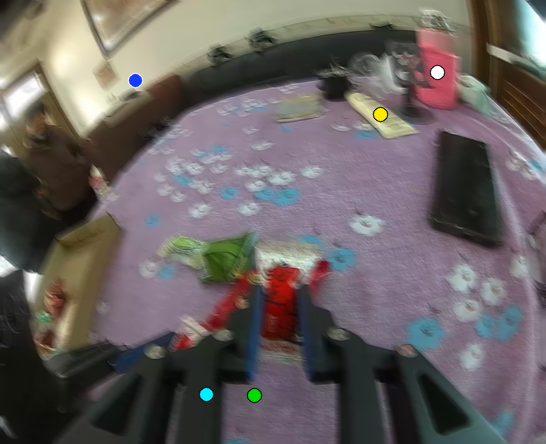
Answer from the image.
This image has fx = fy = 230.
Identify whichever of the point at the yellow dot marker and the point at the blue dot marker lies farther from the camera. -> point at the blue dot marker
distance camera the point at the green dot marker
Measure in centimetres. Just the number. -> 11.7
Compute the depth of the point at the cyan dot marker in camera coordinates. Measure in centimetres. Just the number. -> 4.8
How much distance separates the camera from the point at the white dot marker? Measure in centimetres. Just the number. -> 22.6
